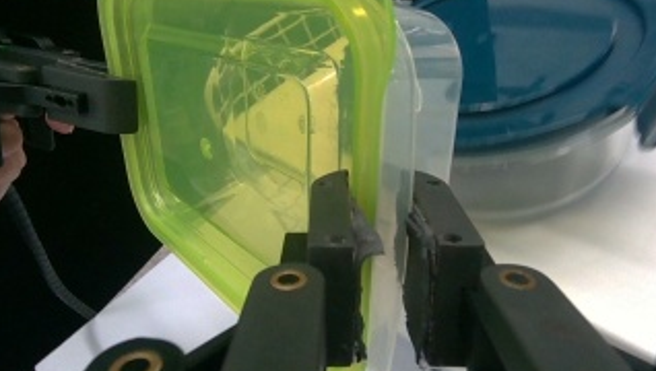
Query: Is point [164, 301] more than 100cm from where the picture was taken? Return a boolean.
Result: false
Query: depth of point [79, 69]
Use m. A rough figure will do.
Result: about 0.20m
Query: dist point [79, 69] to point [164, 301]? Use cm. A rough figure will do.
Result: about 41cm
